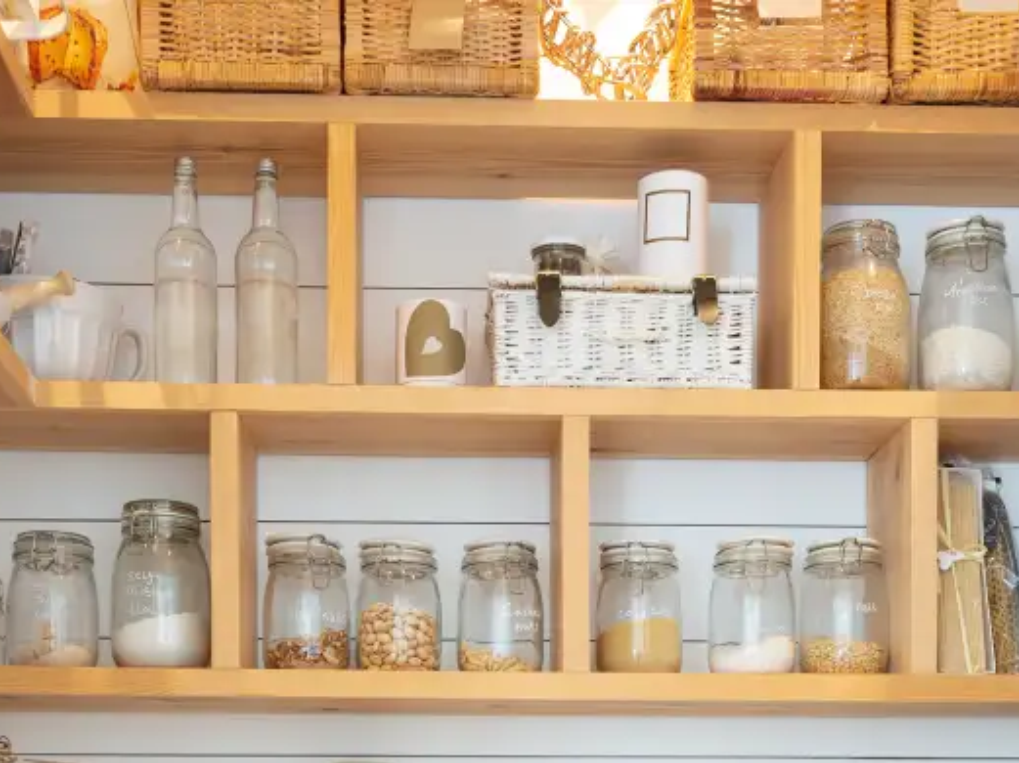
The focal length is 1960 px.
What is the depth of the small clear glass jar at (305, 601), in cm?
248.4
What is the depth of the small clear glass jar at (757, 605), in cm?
252.7
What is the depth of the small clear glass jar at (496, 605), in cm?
250.2
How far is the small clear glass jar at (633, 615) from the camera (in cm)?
250.2
